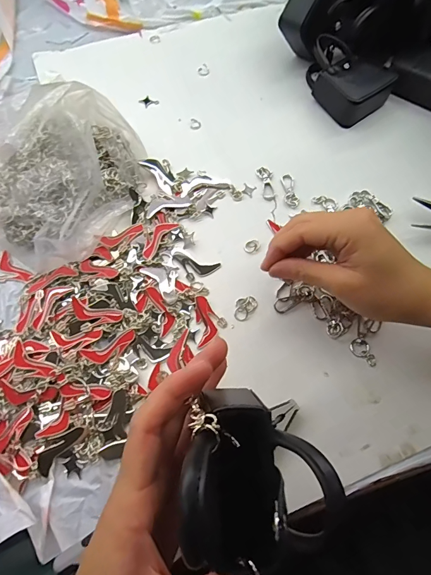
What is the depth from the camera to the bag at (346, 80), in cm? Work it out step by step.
Edges: (313, 47), (390, 94)
Real size across the view ≈ 10.4 cm
Size in the image = √((390 − 313)² + (94 − 47)²) = 90 px
Focal length ≈ 360 px
Distance from the camera = focal length × real size ÷ size in the image = 360 × 10.4 ÷ 90 = 41.6 cm
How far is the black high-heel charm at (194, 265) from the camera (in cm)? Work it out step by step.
Edges: (172, 255), (219, 268)
Real size across the view ≈ 4.7 cm
Size in the image = √((219 − 172)² + (268 − 255)²) = 49 px
Distance from the camera = focal length × real size ÷ size in the image = 360 × 4.7 ÷ 49 = 34.5 cm
